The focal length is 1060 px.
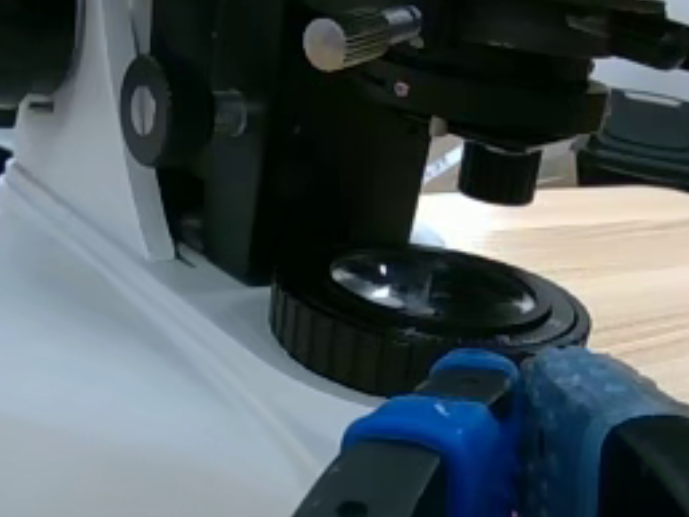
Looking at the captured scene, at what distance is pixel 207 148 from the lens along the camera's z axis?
23.6 cm

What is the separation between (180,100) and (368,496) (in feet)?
0.407

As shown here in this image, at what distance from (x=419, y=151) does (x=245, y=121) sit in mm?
41

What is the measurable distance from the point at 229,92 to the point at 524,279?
7.1cm

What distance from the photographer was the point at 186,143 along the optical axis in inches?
8.62

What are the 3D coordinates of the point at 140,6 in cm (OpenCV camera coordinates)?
(-4.3, -5.3, 24.0)

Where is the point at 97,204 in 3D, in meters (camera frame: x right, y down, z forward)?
(-0.059, -0.012, 0.263)

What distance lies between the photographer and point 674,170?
2.210 meters

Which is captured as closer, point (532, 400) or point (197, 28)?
point (532, 400)

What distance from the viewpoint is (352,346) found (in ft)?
0.624

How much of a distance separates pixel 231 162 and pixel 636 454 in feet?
0.445

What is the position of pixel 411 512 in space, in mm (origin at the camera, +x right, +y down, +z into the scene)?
(7, 26, 105)

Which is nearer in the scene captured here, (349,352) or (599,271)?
(349,352)

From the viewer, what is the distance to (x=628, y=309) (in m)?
0.498

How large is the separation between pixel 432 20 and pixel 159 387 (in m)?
0.089

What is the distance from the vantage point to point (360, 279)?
0.685 ft

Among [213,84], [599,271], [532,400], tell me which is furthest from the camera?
[599,271]

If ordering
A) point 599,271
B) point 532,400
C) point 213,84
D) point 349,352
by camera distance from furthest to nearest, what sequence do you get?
point 599,271 > point 213,84 > point 349,352 > point 532,400

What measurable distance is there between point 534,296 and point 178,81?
8.2 centimetres

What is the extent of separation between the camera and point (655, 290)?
53.2 centimetres

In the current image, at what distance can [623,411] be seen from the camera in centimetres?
12.5

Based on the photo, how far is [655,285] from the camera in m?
0.543

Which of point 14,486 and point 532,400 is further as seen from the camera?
point 14,486
